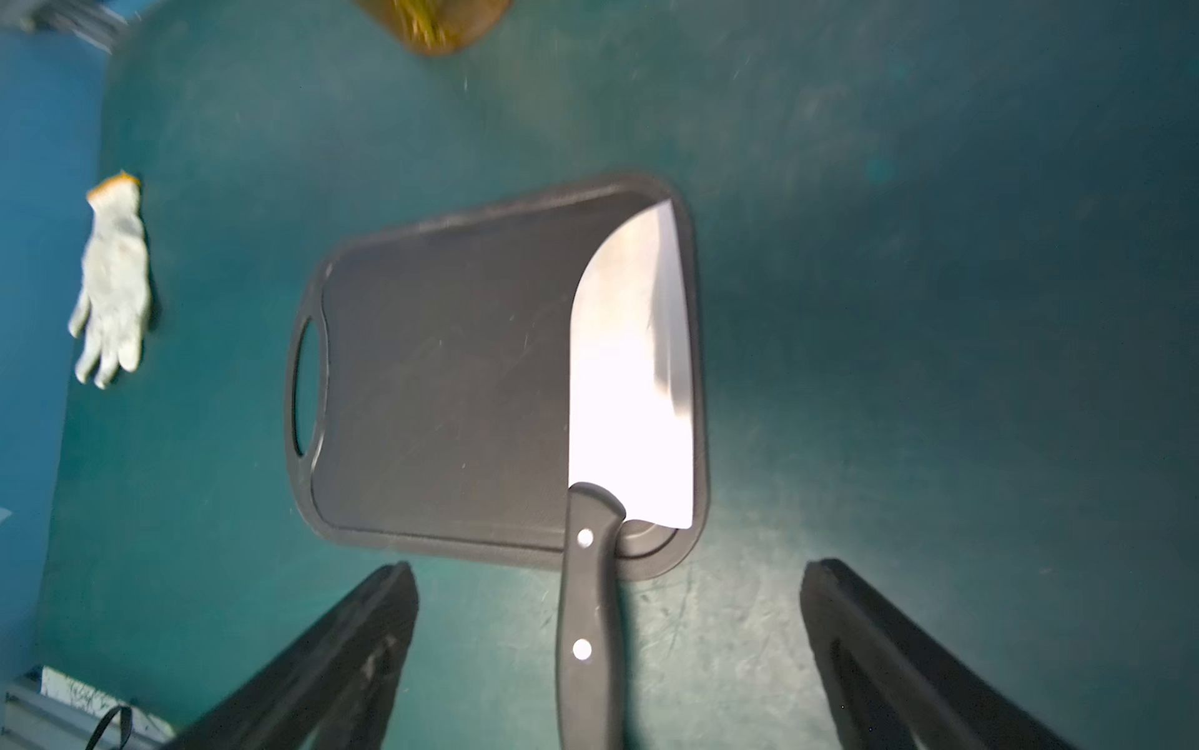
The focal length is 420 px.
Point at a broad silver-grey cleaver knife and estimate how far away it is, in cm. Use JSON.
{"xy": [630, 332], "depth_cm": 23.3}
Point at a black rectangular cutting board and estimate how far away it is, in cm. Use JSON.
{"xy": [431, 470], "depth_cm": 27.5}
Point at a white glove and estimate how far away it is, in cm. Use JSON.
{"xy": [114, 295], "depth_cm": 44.1}
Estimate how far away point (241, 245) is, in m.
0.379
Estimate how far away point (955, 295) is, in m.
0.185
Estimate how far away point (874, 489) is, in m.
0.187
